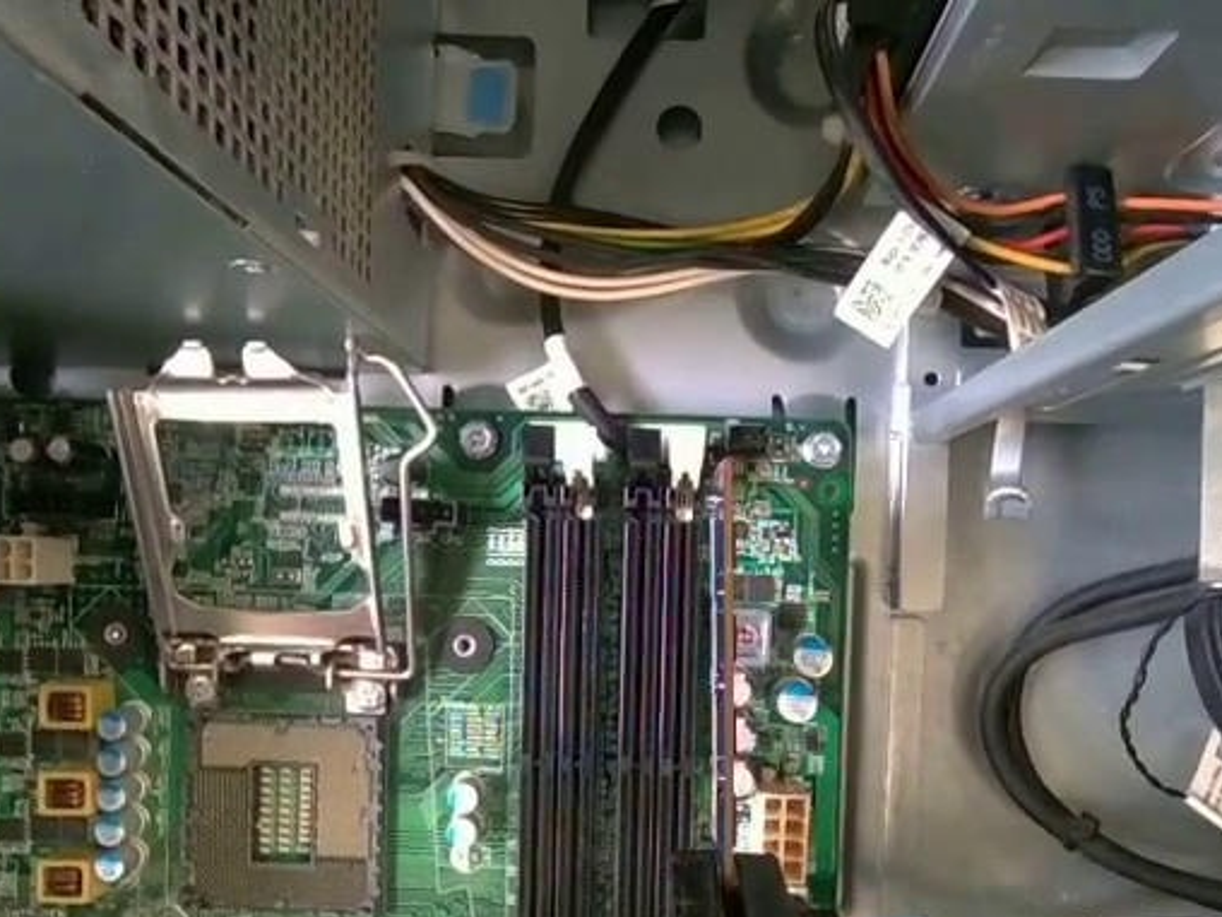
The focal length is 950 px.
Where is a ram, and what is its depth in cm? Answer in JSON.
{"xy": [722, 675], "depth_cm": 19.6}
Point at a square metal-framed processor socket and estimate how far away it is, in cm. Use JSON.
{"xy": [287, 819], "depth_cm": 20.2}
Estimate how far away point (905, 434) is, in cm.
20.4
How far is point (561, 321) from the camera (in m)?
0.203
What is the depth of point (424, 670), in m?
0.201
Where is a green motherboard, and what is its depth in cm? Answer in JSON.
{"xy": [443, 723], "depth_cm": 20.2}
